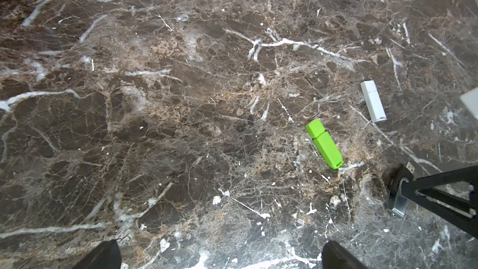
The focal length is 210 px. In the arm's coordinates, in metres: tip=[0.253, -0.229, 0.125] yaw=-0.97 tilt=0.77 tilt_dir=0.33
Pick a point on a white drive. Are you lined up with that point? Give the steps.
White drive: pixel (369, 87)
Spot straight below the gripper: (189, 222)
Error right in the picture ≈ 0.248 m
Error up in the picture ≈ 0.161 m
Picture right, in the arm's axes = (cos(yaw), sin(yaw)) = (cos(-0.97), sin(-0.97)) = (0.565, -0.825)
Picture up, in the arm's axes = (-sin(yaw), cos(yaw)) = (0.825, 0.565)
Move = error right * picture right + error up * picture up = 0.248 * (0.565, -0.825) + 0.161 * (0.825, 0.565) = (0.273, -0.114) m
Target = tip + move = (0.253, -0.229) + (0.273, -0.114) = (0.526, -0.343) m
Distance to move = sqrt(0.273^2 + (-0.114)^2) = 0.296 m
Lined up (within 0.02 m)? 0.296 >= 0.02, so no
